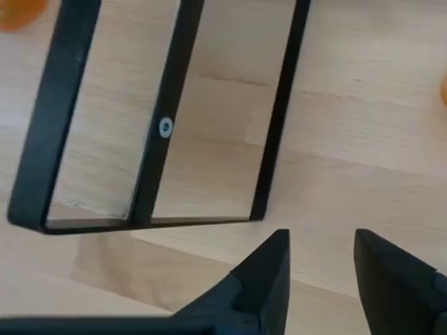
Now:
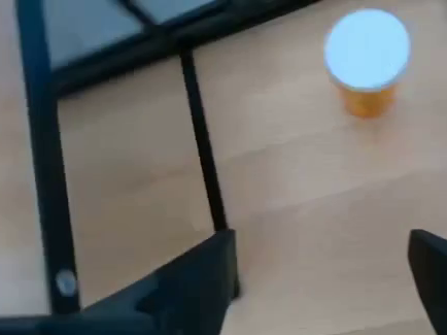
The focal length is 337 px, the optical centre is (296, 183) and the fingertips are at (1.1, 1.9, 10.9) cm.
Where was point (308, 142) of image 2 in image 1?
[388, 110]
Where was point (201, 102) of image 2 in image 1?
[304, 25]
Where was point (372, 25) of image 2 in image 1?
out of view
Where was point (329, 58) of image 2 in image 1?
out of view
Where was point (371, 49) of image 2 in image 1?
out of view
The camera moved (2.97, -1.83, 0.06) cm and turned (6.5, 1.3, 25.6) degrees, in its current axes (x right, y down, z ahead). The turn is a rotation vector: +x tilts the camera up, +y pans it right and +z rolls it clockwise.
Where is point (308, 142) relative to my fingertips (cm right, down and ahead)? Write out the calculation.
Same point in image 1: (388, 110)
Lens distortion: small
With the camera's turn undone = (388, 110) rotated by (-6.5, -1.3, -25.6) degrees = (347, 119)
Disparity in x = 347 − 308 = 39 px
Pixels from centre = 347 − 296 = 51 px
Depth = (focal length × move right − pixels from centre × move ahead) ÷ disparity = (337 × 2.97 − 51 × 0.06) ÷ 39 = (1000.89 − 3.06) ÷ 39 = 997.83 ÷ 39 = 25.6 cm
Right of the camera = (x − centre x) × depth ÷ focal length = (308 − 296) × 25.6 ÷ 337 = 0.9 cm
Down from the camera = (y − centre y) × depth ÷ focal length = (142 − 183) × 25.6 ÷ 337 = -3.1 cm
Offset = (right, down, depth) − fingertips = (0.9, -3.1, 25.6) − (1.1, 1.9, 10.9) = (-0.2, -5.0, 14.7) cm
Is that point where the fingertips would close? no
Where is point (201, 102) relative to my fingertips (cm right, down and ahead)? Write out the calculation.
Same point in image 1: (304, 25)
Lens distortion: small
With the camera's turn undone = (304, 25) rotated by (-6.5, -1.3, -25.6) degrees = (238, 81)
Disparity in x = 238 − 201 = 37 px
Pixels from centre = 238 − 296 = -58 px
Depth = (focal length × move right − pixels from centre × move ahead) ÷ disparity = (337 × 2.97 − (-58) × 0.06) ÷ 37 = (1000.89 − (-3.48)) ÷ 37 = 1004.37 ÷ 37 = 27.1 cm
Right of the camera = (x − centre x) × depth ÷ focal length = (201 − 296) × 27.1 ÷ 337 = -7.6 cm
Down from the camera = (y − centre y) × depth ÷ focal length = (102 − 183) × 27.1 ÷ 337 = -6.5 cm
Offset = (right, down, depth) − fingertips = (-7.6, -6.5, 27.1) − (1.1, 1.9, 10.9) = (-8.7, -8.4, 16.2) cm
Is that point where the fingertips would close? no
